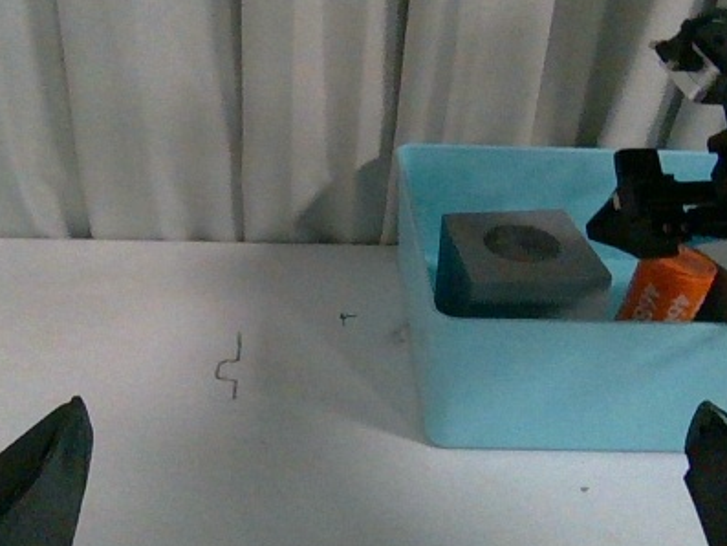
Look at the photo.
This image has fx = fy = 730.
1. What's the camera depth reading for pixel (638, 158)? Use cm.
41.4
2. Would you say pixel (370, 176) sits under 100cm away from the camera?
yep
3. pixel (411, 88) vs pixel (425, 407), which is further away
pixel (411, 88)
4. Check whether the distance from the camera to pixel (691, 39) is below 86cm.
yep
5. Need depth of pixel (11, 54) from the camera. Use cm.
51.7
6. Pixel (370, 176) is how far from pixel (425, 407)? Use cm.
22.7
